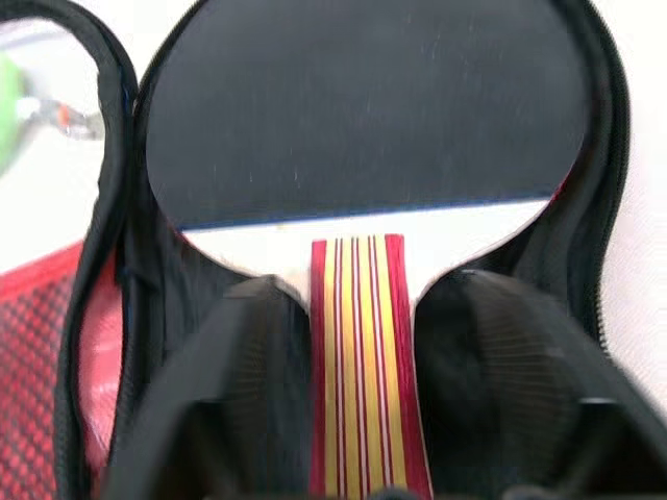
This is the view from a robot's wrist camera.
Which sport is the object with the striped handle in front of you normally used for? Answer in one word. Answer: Ping-pong
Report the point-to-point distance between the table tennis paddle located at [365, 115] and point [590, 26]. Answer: 0.091 m
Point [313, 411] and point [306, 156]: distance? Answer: 0.083 m
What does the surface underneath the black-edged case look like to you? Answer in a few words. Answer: A plain white surface
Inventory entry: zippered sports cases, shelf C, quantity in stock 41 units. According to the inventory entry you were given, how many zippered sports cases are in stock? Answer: 41 units
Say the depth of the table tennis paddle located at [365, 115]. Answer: 0.145 m
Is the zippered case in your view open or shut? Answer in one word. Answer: Open
